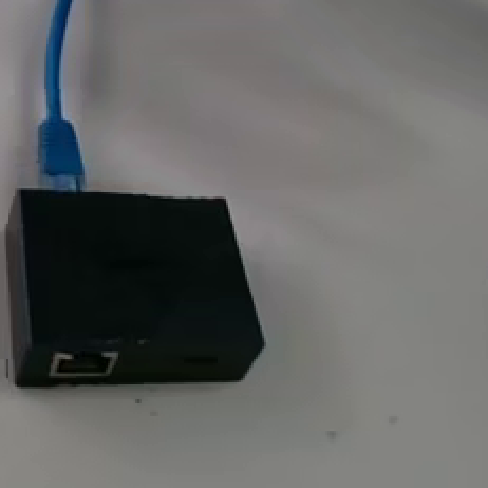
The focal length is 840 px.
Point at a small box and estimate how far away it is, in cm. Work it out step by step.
Location: (132, 294)
Edge pixels: (12, 289), (247, 283)
Size in pixels = sqrt((247 - 12)^2 + (289 - 283)^2) = 235 px
Physical size ≈ 5.5 cm
Depth = focal length * physical size / size in pixels = 840 * 5.5 / 235 = 19.7 cm
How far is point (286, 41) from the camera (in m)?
0.294
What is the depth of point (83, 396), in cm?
18.7
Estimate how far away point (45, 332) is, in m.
0.175
